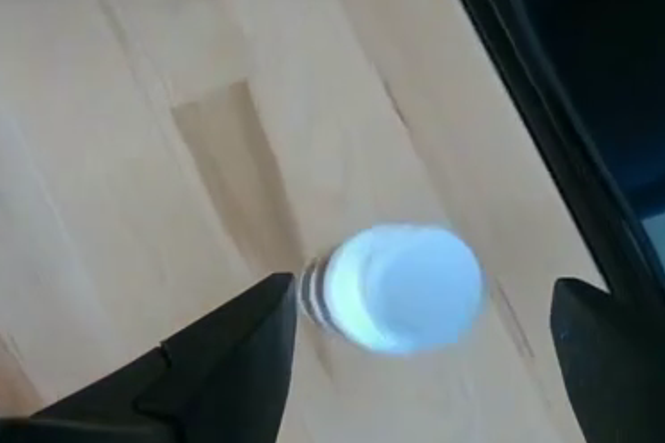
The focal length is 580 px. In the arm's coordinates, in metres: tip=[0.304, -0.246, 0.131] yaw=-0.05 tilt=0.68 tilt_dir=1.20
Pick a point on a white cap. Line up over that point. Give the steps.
White cap: pixel (404, 275)
Where the gripper would land: (402, 323)
Offset right in the image ≈ 0.000 m
Offset up in the image ≈ 0.010 m
Image right, in the arm's axes = (cos(yaw), sin(yaw)) = (cos(-0.05), sin(-0.05)) = (0.999, -0.050)
Image up, in the arm's axes = (-sin(yaw), cos(yaw)) = (0.050, 0.999)
Move = offset right × image right + offset up × image up = 0.000 × (0.999, -0.050) + 0.010 × (0.050, 0.999) = (0.001, 0.010) m
Goal = tip + move = (0.304, -0.246) + (0.001, 0.010) = (0.305, -0.236) m
Distance to move = √(0.001² + 0.010²) = 0.010 m
Lined up before the move (within 0.02 m)? 0.010 < 0.02, so yes
